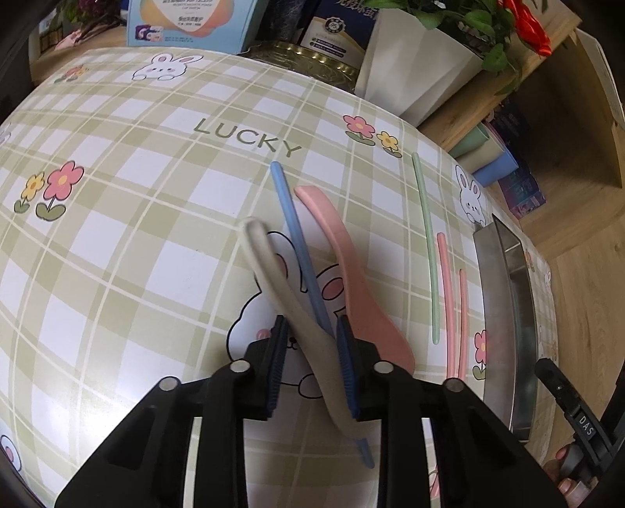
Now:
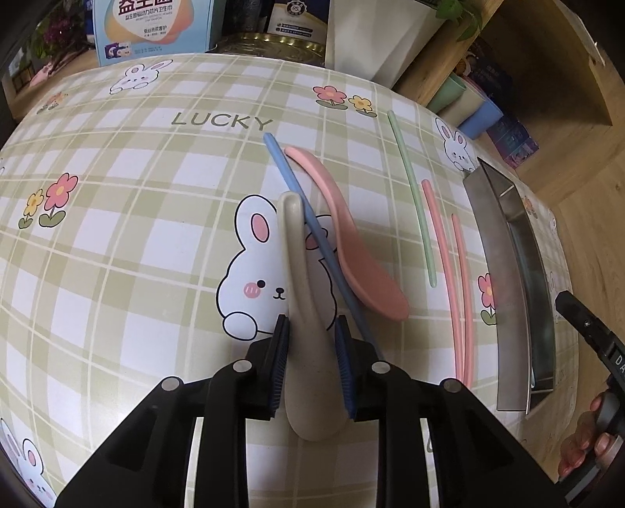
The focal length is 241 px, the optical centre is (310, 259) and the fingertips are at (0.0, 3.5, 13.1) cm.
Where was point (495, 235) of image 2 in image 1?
[497, 294]
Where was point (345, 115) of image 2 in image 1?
[372, 152]
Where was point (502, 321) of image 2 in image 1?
[491, 376]
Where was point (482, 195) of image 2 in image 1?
[490, 252]
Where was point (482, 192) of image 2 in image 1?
[491, 249]
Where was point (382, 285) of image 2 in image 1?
[389, 341]
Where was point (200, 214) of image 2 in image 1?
[216, 244]
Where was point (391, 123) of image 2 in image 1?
[415, 166]
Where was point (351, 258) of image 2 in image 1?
[358, 312]
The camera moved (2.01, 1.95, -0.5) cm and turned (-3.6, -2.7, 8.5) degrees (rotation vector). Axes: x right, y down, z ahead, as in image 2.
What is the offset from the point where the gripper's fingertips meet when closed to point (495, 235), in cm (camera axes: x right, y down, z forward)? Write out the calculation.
Match in image 1: (497, 294)
Lens distortion: too large to triangulate
Depth ≈ 19.5 cm
Right of the camera ≈ 19.2 cm
Down from the camera ≈ -2.5 cm
From the fingertips = (right, down, depth) − fingertips = (19.2, -2.5, 19.5) − (0.0, 3.5, 13.1) = (19.2, -6.0, 6.4) cm
Between the fingers? no
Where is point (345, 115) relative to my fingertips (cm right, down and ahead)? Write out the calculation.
Match in image 1: (372, 152)
Lens distortion: noticeable, but triangulation still works here
With the camera's turn undone = (372, 152) rotated by (3.6, 2.7, -8.5) degrees = (368, 123)
Shift in x = 368 − 345 = 23 px
Pixels from centre = 368 − 310 = 58 px
Depth = (focal length × move right − pixels from centre × move ahead) ÷ shift = (241 × 2.01 − 58 × (-0.5)) ÷ 23 = (484.41 − (-29)) ÷ 23 = 513.41 ÷ 23 = 22.3 cm
Right of the camera ≈ 3.7 cm
Down from the camera ≈ -15.6 cm
From the fingertips = (right, down, depth) − fingertips = (3.7, -15.6, 22.3) − (0.0, 3.5, 13.1) = (3.7, -19.1, 9.2) cm
Between the fingers? no
